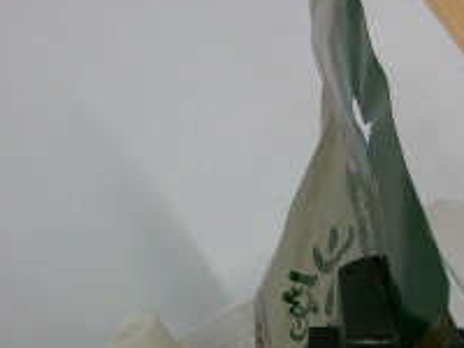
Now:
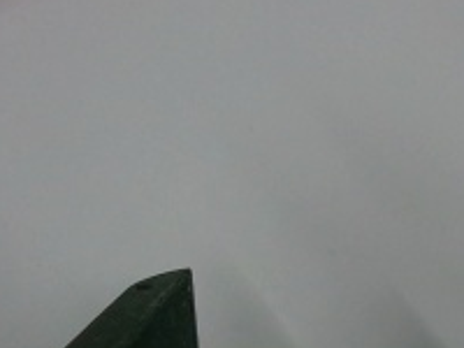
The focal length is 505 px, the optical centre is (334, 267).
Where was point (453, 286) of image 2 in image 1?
[43, 158]
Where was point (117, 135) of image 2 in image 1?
out of view
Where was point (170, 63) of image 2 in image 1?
out of view
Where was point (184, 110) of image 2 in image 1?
out of view
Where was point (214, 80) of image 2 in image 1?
out of view
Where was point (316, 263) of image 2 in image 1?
out of view
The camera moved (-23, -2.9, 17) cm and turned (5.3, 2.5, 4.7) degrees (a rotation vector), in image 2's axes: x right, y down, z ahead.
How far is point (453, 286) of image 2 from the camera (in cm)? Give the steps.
Match in image 1: (43, 158)
Lens distortion: small
Corrected for the turn = (43, 158) rotated by (-5.3, -2.5, -4.7) degrees = (11, 229)
Shift in x = 11 - 453 = -442 px
Pixels from centre = 11 - 334 = -323 px
Depth = (focal length * move right - pixels from centre * move ahead) / shift = (505 * (-23) - (-323) * 17) / (-442) = (-11615 - (-5491)) / (-442) = -6124 / (-442) = 13.9 cm
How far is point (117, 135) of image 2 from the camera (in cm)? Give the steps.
Match in image 1: out of view, so can't triangulate
Estimated depth: about 13.0 cm
